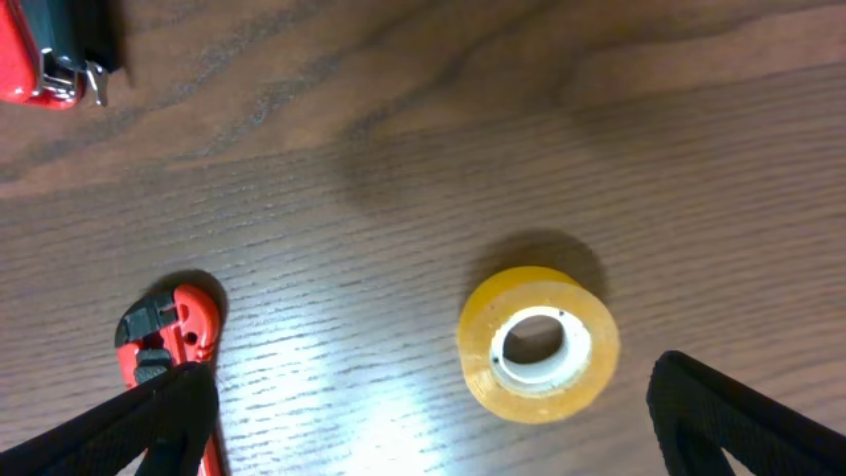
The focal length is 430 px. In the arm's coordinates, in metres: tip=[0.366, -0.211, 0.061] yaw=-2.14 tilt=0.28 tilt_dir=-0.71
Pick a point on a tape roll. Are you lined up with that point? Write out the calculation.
Tape roll: at (536, 392)
Spot straight below the gripper: (412, 298)
Gap right in the image ≈ 0.045 m
Gap up in the image ≈ -0.032 m
Image right, in the arm's axes = (cos(yaw), sin(yaw)) = (cos(-2.14), sin(-2.14)) = (-0.539, -0.842)
Image up, in the arm's axes = (-sin(yaw), cos(yaw)) = (0.842, -0.539)
Move = gap right * image right + gap up * image up = 0.045 * (-0.539, -0.842) + (-0.032) * (0.842, -0.539) = (-0.051, -0.021) m
New position = tip + move = (0.366, -0.211) + (-0.051, -0.021) = (0.315, -0.232) m
Distance to move = sqrt((-0.051)^2 + (-0.021)^2) = 0.055 m
Lined up (within 0.02 m)? 0.055 >= 0.02, so no
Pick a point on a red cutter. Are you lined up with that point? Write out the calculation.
Red cutter: at (168, 328)
Spot straight below the gripper: (412, 298)
Gap right in the image ≈ -0.089 m
Gap up in the image ≈ -0.009 m
Image right, in the arm's axes = (cos(yaw), sin(yaw)) = (cos(-2.14), sin(-2.14)) = (-0.539, -0.842)
Image up, in the arm's axes = (-sin(yaw), cos(yaw)) = (0.842, -0.539)
Move = gap right * image right + gap up * image up = -0.089 * (-0.539, -0.842) + (-0.009) * (0.842, -0.539) = (0.040, 0.080) m
New position = tip + move = (0.366, -0.211) + (0.040, 0.080) = (0.406, -0.131) m
Distance to move = sqrt(0.040^2 + 0.080^2) = 0.089 m
Lined up (within 0.02 m)? 0.089 >= 0.02, so no
